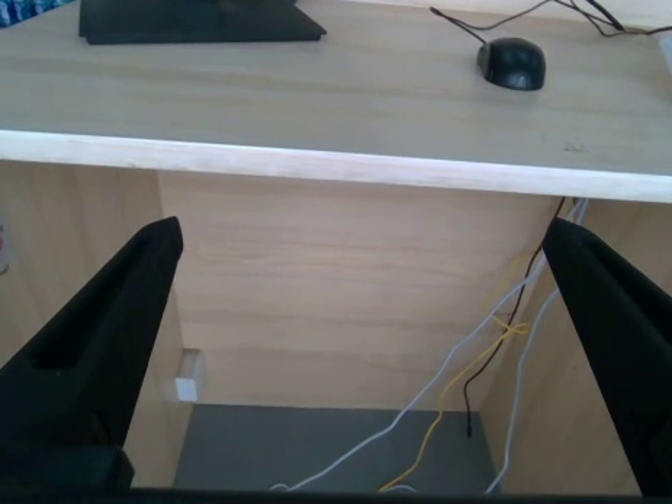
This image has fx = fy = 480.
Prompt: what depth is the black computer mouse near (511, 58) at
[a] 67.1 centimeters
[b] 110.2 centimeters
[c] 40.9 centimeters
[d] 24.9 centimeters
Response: c

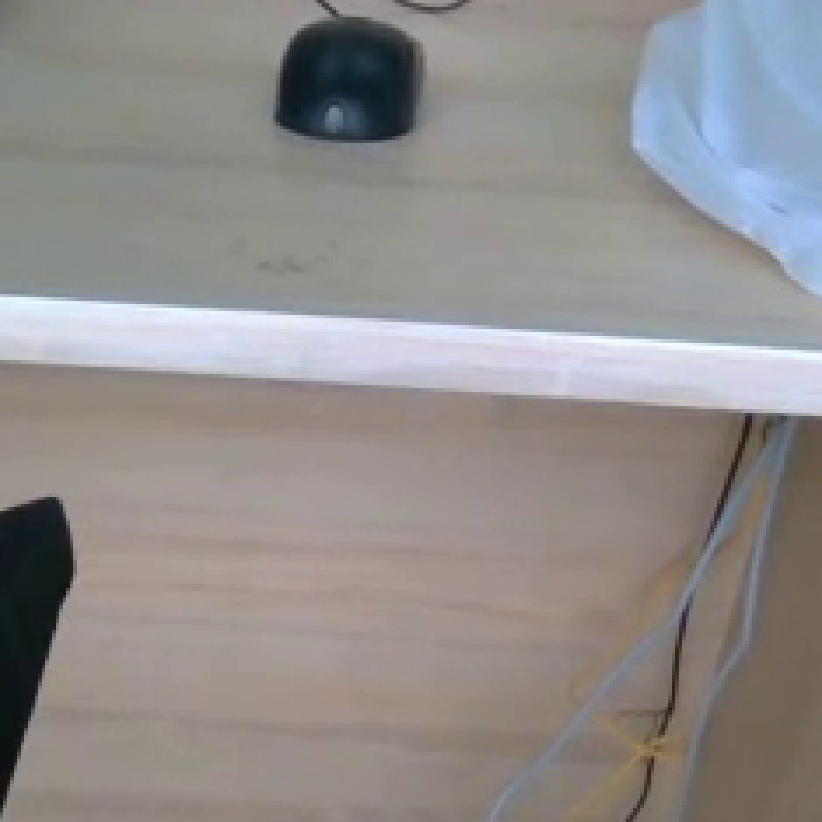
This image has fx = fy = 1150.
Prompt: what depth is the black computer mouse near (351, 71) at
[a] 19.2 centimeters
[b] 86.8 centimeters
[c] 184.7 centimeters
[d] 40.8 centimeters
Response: d

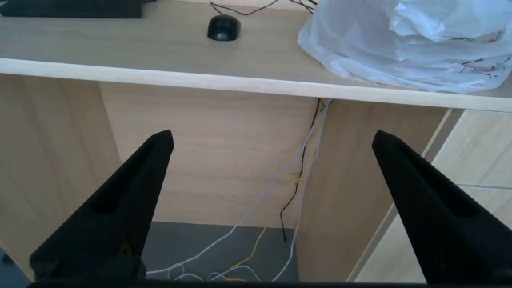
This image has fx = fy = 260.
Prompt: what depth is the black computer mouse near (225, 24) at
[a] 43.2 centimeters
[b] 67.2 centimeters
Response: a

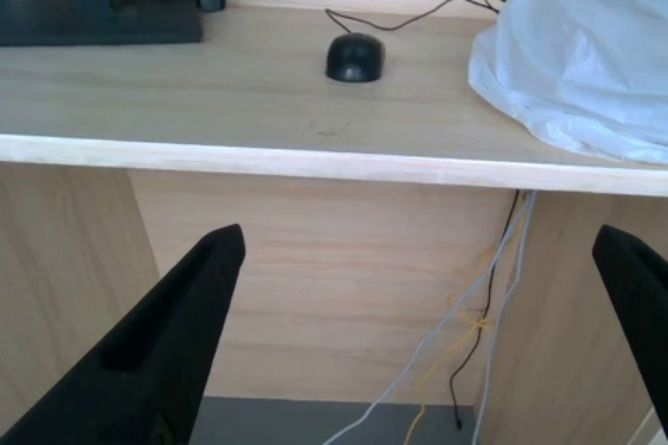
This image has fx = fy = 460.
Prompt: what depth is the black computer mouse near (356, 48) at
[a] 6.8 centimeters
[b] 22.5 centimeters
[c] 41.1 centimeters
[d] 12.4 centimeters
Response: c

